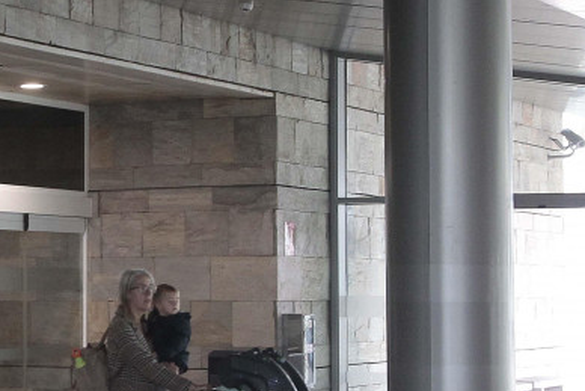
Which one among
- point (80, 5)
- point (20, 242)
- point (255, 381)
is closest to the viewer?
point (255, 381)

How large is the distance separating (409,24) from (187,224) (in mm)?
8007

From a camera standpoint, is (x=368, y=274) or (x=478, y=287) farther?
(x=368, y=274)

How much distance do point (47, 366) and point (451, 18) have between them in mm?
8356

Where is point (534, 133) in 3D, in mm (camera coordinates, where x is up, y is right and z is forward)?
(549, 2162, 13382)

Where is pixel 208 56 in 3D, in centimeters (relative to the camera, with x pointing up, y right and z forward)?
(117, -71, 1256)

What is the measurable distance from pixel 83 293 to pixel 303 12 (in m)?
3.69

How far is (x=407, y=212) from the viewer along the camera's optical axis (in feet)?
19.2

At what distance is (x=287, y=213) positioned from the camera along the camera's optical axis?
1355 cm

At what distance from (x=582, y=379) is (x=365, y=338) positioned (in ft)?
8.63

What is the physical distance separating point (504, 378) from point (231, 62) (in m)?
7.42

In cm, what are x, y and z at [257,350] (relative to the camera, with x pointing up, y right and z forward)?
(-89, -20, 847)

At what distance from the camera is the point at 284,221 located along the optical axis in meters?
13.5

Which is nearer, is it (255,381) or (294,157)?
(255,381)

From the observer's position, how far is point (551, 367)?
15.0 meters

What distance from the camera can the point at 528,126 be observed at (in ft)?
44.0

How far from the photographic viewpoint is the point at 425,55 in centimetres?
583

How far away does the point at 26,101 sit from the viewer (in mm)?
13224

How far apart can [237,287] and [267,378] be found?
17.1 feet

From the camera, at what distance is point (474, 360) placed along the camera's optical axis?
574cm

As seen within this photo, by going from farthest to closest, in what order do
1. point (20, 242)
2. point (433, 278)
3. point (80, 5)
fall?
point (20, 242)
point (80, 5)
point (433, 278)

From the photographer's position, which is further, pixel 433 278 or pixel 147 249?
pixel 147 249

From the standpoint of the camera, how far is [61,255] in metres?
13.7
